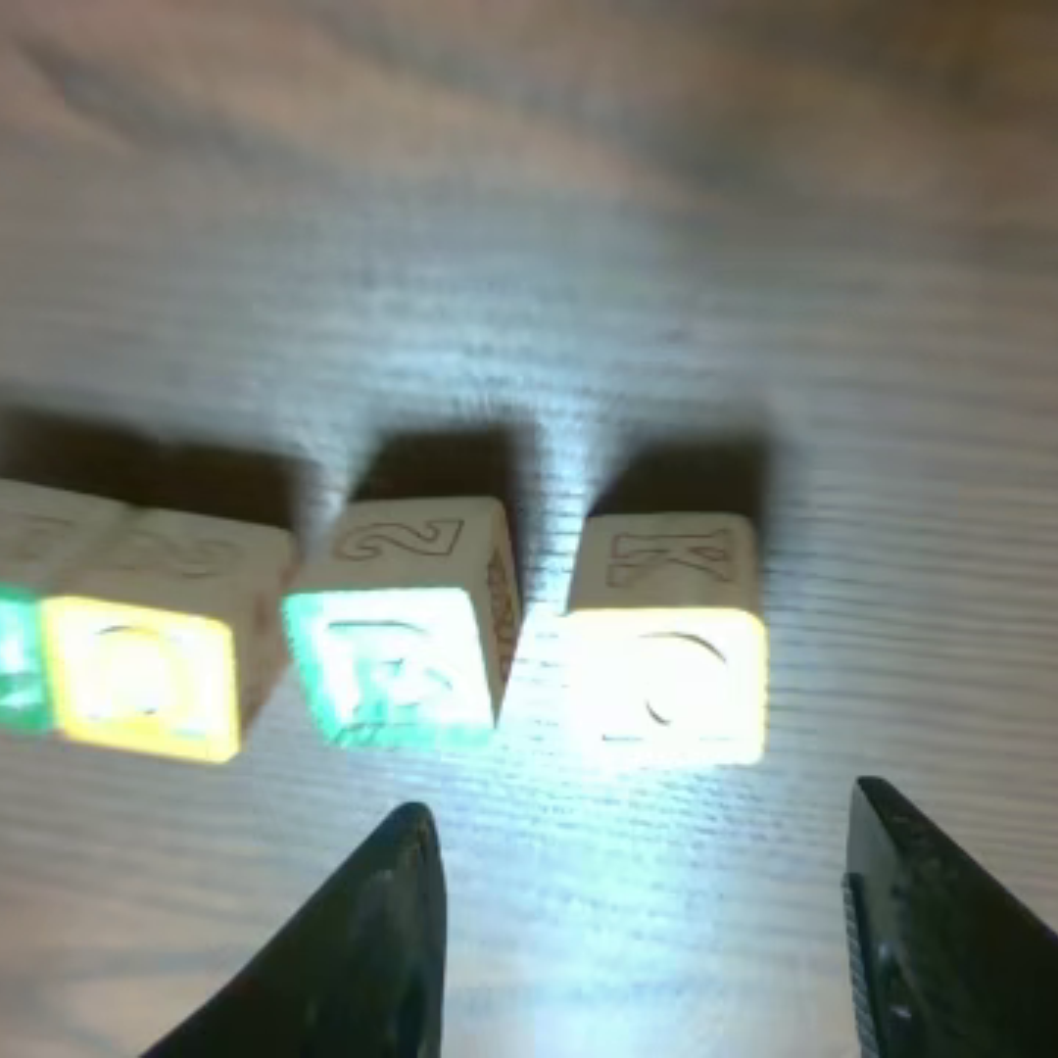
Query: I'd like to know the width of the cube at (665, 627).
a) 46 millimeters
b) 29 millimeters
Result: b
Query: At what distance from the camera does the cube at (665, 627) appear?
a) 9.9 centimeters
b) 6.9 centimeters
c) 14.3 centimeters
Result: c
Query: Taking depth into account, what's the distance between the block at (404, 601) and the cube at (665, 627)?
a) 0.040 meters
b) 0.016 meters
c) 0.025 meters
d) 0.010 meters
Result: a
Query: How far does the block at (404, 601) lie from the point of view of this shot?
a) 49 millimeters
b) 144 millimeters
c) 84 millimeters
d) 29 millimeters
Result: b
